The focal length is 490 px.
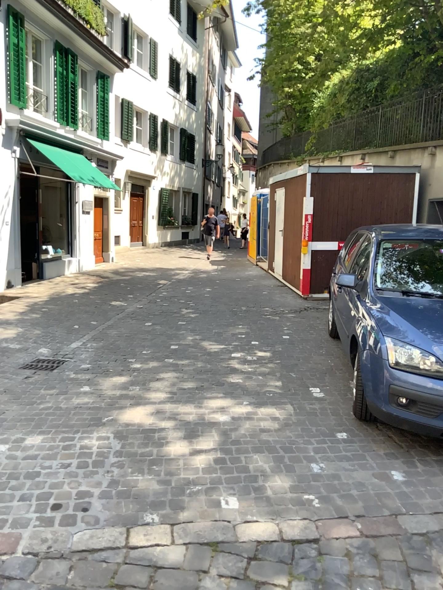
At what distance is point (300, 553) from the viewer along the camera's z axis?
7.48 feet

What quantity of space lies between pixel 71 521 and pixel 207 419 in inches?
55.2

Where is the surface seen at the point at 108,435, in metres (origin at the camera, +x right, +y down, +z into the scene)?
(-0.79, 0.99, 3.40)

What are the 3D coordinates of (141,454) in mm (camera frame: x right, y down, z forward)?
(-524, 1032, 3145)

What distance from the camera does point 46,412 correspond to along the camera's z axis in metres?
3.79

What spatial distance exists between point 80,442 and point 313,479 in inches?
60.8

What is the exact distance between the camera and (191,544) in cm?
232

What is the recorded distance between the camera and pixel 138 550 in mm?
2260

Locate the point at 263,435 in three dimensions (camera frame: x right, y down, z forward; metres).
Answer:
(0.28, 1.00, 3.43)

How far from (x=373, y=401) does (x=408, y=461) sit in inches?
16.5

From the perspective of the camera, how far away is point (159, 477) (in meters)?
2.88

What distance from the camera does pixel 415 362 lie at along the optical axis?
10.7 ft

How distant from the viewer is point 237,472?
2949mm

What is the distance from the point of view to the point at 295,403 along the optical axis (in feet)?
13.3

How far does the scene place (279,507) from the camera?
263cm
